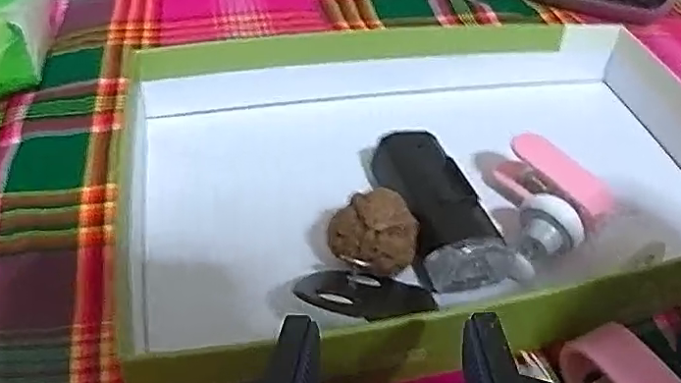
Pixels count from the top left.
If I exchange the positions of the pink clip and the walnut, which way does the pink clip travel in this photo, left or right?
left
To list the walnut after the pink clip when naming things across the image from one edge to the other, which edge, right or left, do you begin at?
right
